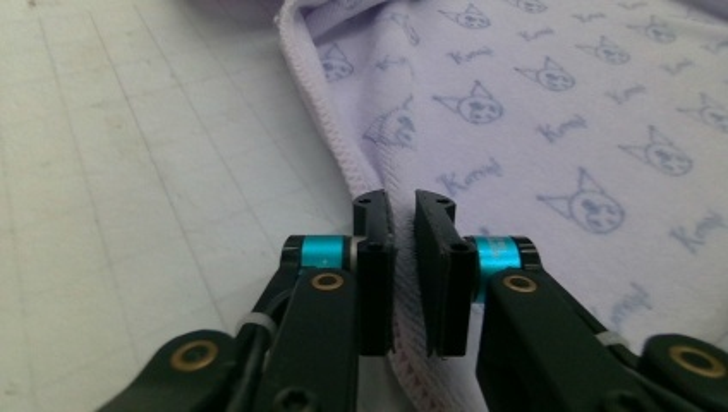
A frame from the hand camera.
Q1. Compare the depth of the cloth near column 550, row 112 and the spot at column 704, row 239. Which is farther?
A1. The cloth near column 550, row 112.

Q2. Tell me how far into the scene the spot at column 495, row 302 sits, measured from the camera. Give it in centimeters.
A2. 6.5 cm.

Q3. Less than 11 cm from the camera: is that where the spot at column 145, row 345 is? (Y/N)
A3. Y.

Q4. the spot at column 529, row 218 or the spot at column 74, row 33 nearer to camera
A4. The spot at column 529, row 218.

Q5. Range to the spot at column 431, row 150, in centimeters?
A5. 13.2 cm.

Q6. Work out how far the spot at column 12, row 268 is from the camera's viewpoint. Give it in centimeters.
A6. 9.7 cm.

